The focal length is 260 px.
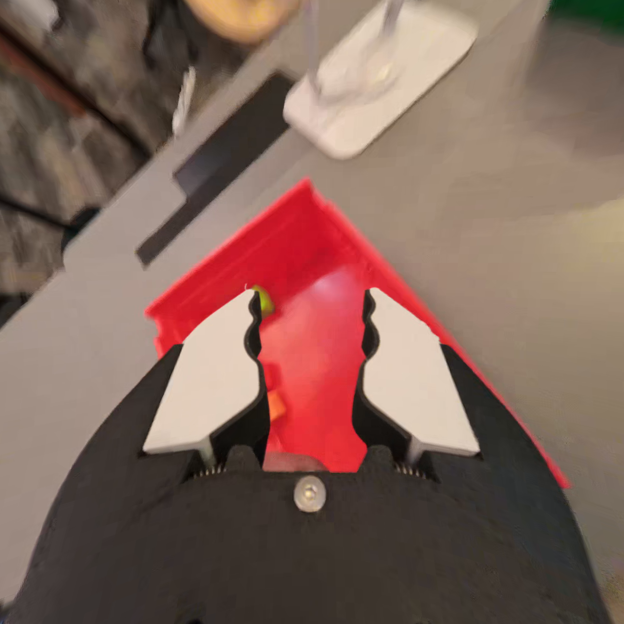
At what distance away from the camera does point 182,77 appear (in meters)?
1.66

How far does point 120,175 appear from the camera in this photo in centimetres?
163.9

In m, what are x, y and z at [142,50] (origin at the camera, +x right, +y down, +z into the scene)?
(-1.100, -1.694, 1.699)

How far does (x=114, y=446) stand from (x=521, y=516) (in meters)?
0.09

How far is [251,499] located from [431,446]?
41 millimetres

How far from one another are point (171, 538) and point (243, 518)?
0.038 feet

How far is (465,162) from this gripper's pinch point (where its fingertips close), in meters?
0.29

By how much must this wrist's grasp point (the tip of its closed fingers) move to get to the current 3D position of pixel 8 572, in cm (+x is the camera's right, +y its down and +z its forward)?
(-45.5, 40.1, 25.0)

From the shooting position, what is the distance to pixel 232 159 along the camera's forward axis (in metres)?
0.42

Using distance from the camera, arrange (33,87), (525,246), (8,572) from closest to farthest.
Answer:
(525,246) → (8,572) → (33,87)

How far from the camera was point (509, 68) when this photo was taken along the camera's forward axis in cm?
30.9

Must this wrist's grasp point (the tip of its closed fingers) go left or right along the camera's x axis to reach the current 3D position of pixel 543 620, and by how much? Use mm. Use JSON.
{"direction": "right", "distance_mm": 31}

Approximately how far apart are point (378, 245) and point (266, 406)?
0.28 m

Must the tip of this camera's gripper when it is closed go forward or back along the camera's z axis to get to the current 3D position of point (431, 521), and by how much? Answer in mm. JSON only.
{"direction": "back", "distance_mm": 97}

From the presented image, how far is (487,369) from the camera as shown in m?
0.25

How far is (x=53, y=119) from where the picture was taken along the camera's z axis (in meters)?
2.05

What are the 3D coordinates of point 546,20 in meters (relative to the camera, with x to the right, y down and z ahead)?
(0.275, -0.342, 0.307)

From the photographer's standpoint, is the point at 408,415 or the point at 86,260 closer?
the point at 408,415

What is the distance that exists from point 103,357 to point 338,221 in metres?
0.43

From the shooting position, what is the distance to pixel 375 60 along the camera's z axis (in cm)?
35.9

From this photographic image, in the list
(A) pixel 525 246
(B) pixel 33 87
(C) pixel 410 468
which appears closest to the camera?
(C) pixel 410 468

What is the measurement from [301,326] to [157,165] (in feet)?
1.37

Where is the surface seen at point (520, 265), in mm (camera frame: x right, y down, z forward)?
(209, -46, 262)

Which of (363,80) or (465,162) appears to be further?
(363,80)

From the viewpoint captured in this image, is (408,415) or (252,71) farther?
(252,71)

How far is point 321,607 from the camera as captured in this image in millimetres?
37

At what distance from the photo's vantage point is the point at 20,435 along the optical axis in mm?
442
